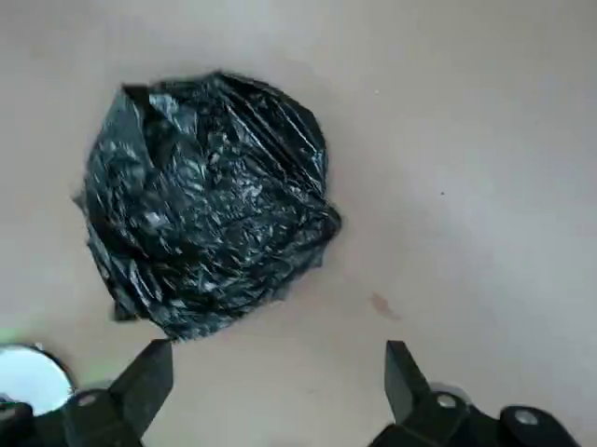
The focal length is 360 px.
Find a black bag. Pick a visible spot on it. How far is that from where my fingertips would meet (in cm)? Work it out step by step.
Where the fingertips would meet: pixel (281, 345), depth ~ 15.6 cm
Black bag: pixel (203, 205), depth ~ 50.5 cm
Forward = object depth - fingertip depth = 50.5 - 15.6 = 34.9 cm
Right of the fingertips ~ -12.6 cm
Down from the fingertips ~ -8.3 cm
Distance = sqrt(forward**2 + right**2 + down**2) = sqrt(34.9**2 + (-12.6)**2 + (-8.3)**2) = 38.0 cm
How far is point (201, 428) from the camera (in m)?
0.673
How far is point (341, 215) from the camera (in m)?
0.517
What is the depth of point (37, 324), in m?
0.607
